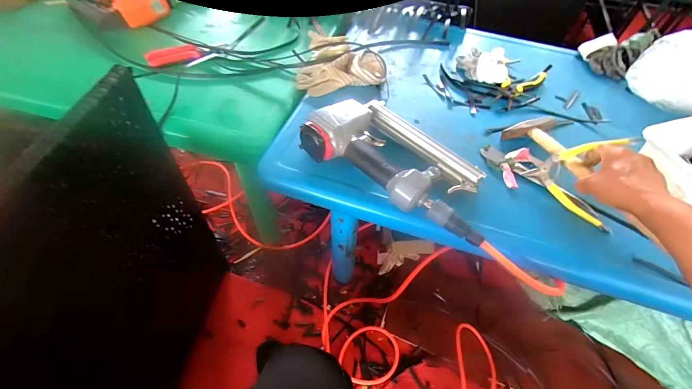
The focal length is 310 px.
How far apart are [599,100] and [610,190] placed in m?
0.34

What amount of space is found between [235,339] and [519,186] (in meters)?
0.72

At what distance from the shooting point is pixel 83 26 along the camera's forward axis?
67.4 centimetres

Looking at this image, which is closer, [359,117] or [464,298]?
[359,117]

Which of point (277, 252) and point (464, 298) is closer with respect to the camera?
point (464, 298)

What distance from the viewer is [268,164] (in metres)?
0.47

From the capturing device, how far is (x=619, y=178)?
359mm

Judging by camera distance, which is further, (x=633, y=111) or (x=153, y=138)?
(x=633, y=111)

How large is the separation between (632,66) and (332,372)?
0.81 m

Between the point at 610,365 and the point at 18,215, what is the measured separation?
1127 mm

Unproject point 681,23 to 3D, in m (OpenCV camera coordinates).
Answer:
(1.549, -0.791, 1.441)

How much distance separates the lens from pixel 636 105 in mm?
601

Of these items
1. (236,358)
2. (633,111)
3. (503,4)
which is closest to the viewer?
(633,111)

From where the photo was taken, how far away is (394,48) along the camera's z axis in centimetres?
70.6

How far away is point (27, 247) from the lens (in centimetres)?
31.5

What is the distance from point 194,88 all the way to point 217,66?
0.271ft

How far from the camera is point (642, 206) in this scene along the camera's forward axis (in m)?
0.34

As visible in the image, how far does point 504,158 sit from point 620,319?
0.61 metres

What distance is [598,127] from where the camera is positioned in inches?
21.89

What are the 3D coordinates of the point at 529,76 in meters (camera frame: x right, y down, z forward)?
(0.375, -0.240, 0.636)

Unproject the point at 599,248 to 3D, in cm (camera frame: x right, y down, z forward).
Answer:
(34.4, 7.3, 42.3)

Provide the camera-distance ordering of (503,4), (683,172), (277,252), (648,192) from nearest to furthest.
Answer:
1. (648,192)
2. (683,172)
3. (277,252)
4. (503,4)

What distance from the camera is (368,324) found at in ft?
2.66
